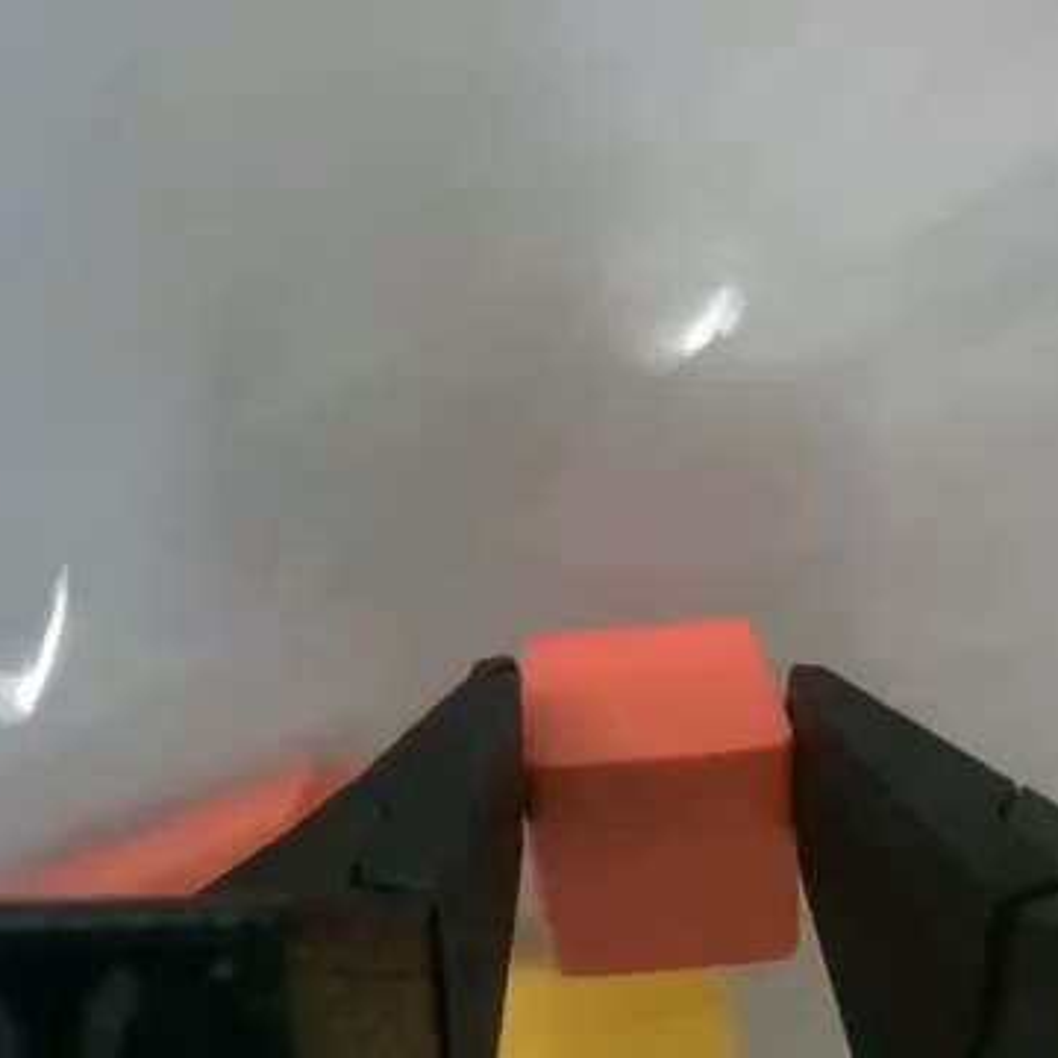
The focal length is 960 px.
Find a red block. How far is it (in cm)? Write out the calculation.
Pixel: (648, 789)
Endpoints: (648, 627), (672, 967)
Size in pixels = √((672 − 648)² + (967 − 627)²) = 341 px
Real size ≈ 3.6 cm
Depth = focal length × real size ÷ size in pixels = 960 × 3.6 ÷ 341 = 10.1 cm
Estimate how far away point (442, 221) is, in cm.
12.4
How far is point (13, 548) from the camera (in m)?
0.13
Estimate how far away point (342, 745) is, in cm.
14.4
